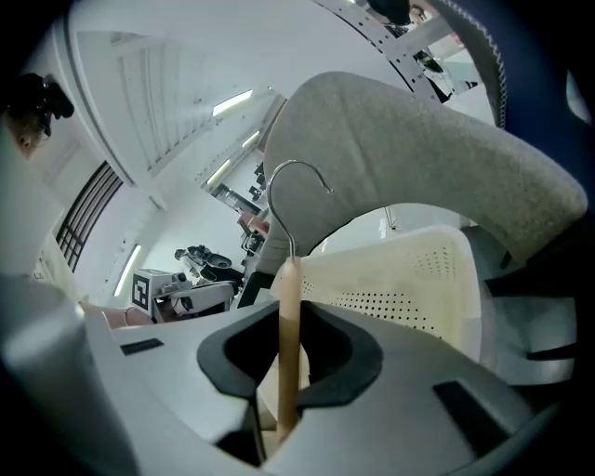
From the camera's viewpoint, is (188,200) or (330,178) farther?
(188,200)

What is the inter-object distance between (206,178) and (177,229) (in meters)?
2.037

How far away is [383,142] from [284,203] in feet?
0.785

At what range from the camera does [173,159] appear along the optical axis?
1886 mm

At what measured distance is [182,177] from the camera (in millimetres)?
2876

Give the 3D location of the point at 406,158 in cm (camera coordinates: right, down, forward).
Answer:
(13.9, -9.5, 13.6)

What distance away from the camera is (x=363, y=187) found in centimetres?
23.3

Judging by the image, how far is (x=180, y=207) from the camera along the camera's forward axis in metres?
2.800

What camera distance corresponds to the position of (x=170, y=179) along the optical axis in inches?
96.14

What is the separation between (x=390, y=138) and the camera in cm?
13.3

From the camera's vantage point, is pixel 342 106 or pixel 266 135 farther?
pixel 266 135

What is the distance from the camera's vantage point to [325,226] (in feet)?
1.113

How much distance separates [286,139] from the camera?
0.250m

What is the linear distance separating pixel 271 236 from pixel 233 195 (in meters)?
6.403

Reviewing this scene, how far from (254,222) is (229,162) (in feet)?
8.878

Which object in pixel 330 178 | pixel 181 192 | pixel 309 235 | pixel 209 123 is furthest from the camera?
pixel 181 192

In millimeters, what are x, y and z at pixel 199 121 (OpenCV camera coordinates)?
(-1924, -2257, 2018)
